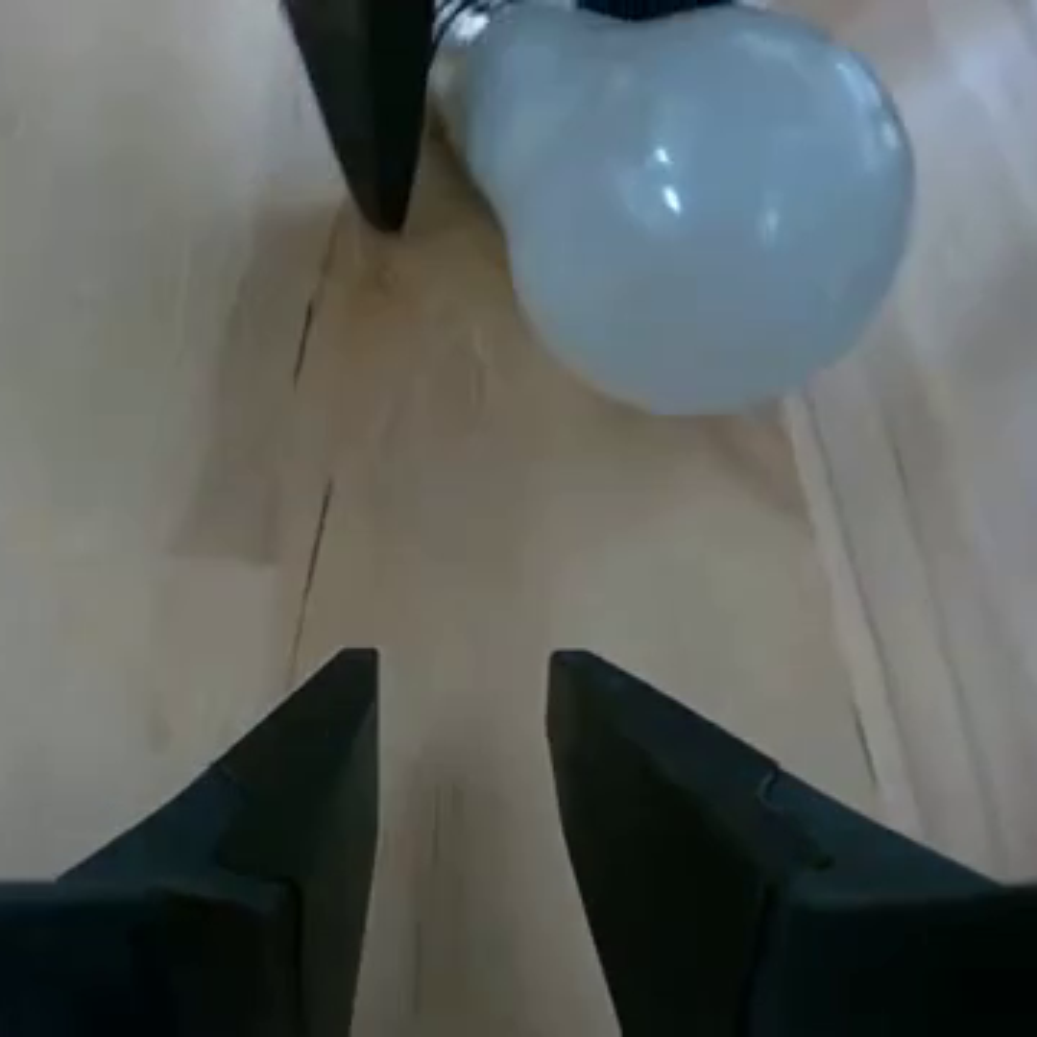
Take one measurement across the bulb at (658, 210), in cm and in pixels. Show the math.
Real span ~ 6.0 cm
Opposite edges: (494, 210), (908, 210)
Span in the image = 908 - 494 = 414 px
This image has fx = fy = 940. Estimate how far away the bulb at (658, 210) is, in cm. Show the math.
Depth = focal length * real span / span in the image = 940 * 6.0 / 414 = 13.6 cm
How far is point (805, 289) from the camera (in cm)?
12.9
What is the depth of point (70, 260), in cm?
14.2
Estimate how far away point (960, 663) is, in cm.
15.6
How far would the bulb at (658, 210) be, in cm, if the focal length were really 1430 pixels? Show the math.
Depth = focal length * real span / span in the image = 1430 * 6.0 / 414 = 20.7 cm
